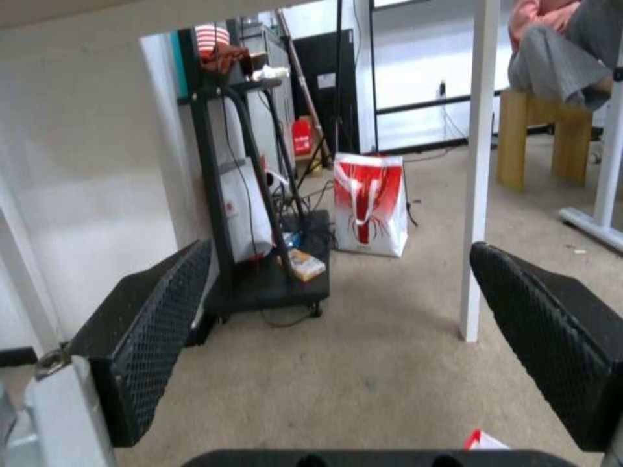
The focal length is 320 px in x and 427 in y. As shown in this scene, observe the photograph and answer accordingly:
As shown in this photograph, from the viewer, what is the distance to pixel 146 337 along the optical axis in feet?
0.246

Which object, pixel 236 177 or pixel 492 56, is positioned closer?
pixel 492 56

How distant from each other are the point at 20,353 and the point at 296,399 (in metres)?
0.984

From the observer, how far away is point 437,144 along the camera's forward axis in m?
2.820

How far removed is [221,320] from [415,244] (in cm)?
82.1

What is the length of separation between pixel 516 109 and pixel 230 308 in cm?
160.5

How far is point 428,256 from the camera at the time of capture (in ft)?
4.108

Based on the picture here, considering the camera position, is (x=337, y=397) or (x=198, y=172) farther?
(x=198, y=172)

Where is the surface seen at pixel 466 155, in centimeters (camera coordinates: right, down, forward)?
(122.5, -47.1, 252.6)

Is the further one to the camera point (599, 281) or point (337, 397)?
point (599, 281)

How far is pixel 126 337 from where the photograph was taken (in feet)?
0.230

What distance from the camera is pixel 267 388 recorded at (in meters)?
0.808

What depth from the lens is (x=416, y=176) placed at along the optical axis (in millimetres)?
2198

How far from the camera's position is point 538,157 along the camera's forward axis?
7.226ft

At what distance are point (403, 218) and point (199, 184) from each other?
82.1 centimetres

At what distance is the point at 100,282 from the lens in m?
0.953

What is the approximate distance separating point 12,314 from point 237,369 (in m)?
0.785

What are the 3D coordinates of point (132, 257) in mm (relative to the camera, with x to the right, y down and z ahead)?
(-537, 52, 927)

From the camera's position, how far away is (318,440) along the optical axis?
660 mm

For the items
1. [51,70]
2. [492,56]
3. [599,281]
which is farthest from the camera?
[599,281]

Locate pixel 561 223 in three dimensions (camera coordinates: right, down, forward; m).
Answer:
(1.047, -0.032, 1.324)

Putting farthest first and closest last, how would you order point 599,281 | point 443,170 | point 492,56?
point 443,170 > point 599,281 > point 492,56

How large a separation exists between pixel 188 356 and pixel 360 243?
28.89 inches
